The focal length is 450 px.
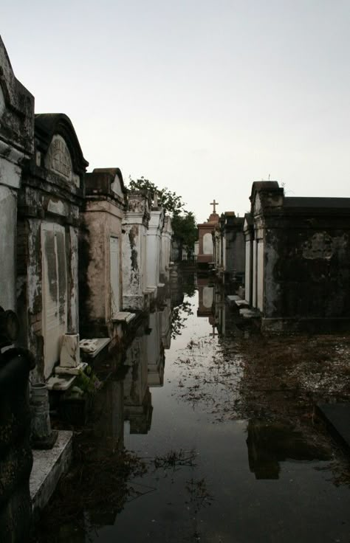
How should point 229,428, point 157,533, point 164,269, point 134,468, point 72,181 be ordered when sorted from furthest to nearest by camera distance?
point 164,269 > point 72,181 > point 229,428 > point 134,468 > point 157,533

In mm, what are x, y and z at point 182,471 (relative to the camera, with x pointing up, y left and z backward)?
(-1658, -64, -3727)

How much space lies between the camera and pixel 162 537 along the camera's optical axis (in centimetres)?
285

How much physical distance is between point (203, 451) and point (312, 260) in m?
6.00

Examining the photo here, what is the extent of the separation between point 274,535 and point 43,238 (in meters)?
3.49

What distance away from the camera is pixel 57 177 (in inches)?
196

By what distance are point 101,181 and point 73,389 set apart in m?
3.86

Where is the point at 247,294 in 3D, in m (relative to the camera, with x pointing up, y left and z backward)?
(-0.61, -1.91, -11.77)

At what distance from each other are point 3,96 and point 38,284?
169 centimetres

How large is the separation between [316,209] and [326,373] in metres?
3.91

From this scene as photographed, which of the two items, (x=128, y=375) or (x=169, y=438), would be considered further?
(x=128, y=375)

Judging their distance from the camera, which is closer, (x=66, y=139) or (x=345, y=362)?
(x=66, y=139)

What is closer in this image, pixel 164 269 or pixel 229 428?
pixel 229 428

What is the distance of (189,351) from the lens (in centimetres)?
812

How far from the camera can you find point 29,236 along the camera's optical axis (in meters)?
4.05

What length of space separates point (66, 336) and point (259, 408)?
7.78 feet

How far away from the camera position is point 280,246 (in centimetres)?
907

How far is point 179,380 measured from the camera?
20.7 ft

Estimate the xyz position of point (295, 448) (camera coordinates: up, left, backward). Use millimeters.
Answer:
(-1616, -1099, -4086)

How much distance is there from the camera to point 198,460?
392 cm

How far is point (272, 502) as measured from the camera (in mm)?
3229

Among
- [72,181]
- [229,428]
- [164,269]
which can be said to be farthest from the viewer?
[164,269]

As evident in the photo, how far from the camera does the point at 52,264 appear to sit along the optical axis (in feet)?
16.7
